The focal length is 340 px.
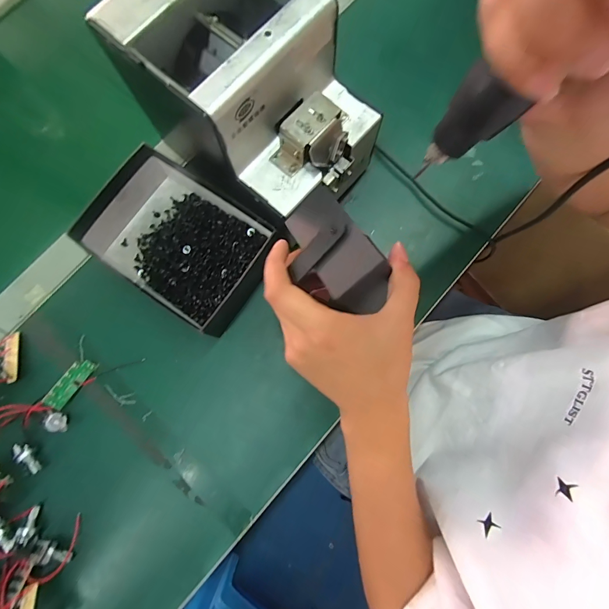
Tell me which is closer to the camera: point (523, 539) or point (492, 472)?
point (523, 539)

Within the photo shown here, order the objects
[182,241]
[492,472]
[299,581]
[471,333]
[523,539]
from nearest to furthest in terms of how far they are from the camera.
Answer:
[523,539] → [492,472] → [182,241] → [471,333] → [299,581]

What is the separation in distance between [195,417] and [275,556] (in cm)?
90.3

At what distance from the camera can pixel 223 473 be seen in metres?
0.314

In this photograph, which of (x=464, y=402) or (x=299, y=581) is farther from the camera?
(x=299, y=581)

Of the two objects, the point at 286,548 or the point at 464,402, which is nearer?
the point at 464,402

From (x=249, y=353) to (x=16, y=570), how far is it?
0.890 feet

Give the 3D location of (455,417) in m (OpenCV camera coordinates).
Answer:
(0.166, 0.123, 0.375)

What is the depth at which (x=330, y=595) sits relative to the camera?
99.6 centimetres

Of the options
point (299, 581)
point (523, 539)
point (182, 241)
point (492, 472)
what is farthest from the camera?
point (299, 581)

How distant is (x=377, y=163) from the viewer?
360 millimetres

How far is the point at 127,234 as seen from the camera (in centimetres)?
35.7

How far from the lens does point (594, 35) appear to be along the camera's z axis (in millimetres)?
111

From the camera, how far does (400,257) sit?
21.7cm

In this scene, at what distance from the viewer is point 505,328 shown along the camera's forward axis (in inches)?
17.62

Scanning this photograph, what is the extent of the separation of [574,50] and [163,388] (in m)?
0.351

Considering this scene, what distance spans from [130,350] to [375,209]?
28.5cm

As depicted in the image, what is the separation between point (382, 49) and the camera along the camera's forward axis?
38.9 cm

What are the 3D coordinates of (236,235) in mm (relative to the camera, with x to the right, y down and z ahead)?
(-67, -68, 337)

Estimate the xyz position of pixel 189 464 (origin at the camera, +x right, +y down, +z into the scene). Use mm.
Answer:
(-106, 148, 315)

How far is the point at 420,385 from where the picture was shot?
41.6 centimetres

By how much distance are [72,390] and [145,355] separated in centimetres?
7.3

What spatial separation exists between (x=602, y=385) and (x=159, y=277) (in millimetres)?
376
